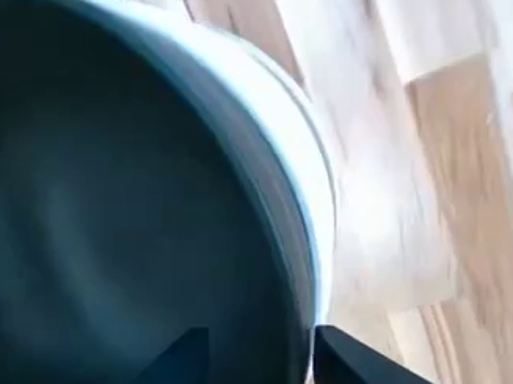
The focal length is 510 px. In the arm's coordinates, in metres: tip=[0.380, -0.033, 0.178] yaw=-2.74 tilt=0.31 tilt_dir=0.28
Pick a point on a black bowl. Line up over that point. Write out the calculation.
Black bowl: at (52, 262)
Going straight down, the gripper lands at: (340, 197)
Offset right in the image ~ -0.078 m
Offset up in the image ~ 0.001 m
Image right, in the arm's axes = (cos(yaw), sin(yaw)) = (cos(-2.74), sin(-2.74)) = (-0.920, -0.391)
Image up, in the arm's axes = (-sin(yaw), cos(yaw)) = (0.391, -0.920)
Move = offset right * image right + offset up * image up = -0.078 * (-0.920, -0.391) + 0.001 * (0.391, -0.920) = (0.072, 0.030) m
New position = tip + move = (0.380, -0.033) + (0.072, 0.030) = (0.452, -0.003) m
Length of the move = sqrt(0.072**2 + 0.030**2) = 0.078 m
Lined up already (within 0.02 m)? 0.078 >= 0.02, so no
